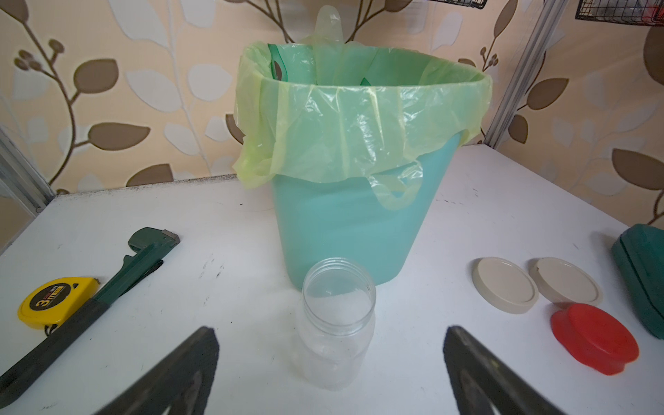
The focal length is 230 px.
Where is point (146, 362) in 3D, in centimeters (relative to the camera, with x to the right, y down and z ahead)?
(-20.6, 16.2, 25.6)

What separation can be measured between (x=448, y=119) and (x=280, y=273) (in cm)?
28.6

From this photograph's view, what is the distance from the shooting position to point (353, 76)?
33.5cm

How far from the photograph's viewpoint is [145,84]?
0.43 m

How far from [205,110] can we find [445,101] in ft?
1.58

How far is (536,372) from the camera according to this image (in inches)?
10.53

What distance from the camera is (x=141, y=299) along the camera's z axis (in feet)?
1.01

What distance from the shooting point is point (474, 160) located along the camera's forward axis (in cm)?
65.3

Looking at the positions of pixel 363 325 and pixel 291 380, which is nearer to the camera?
pixel 363 325

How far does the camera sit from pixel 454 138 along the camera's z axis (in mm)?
202

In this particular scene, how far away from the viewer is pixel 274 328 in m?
0.29

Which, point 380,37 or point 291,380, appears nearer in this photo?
point 291,380

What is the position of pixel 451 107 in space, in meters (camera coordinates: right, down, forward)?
(0.088, -0.068, 0.170)

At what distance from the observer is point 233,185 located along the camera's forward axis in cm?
51.1

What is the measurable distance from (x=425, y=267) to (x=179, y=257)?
1.278 feet

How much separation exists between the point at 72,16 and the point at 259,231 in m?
0.43

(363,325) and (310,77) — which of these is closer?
(363,325)

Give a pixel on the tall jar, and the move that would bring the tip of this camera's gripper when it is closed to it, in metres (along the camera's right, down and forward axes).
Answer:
(338, 323), offset (0.005, 0.034, 0.084)
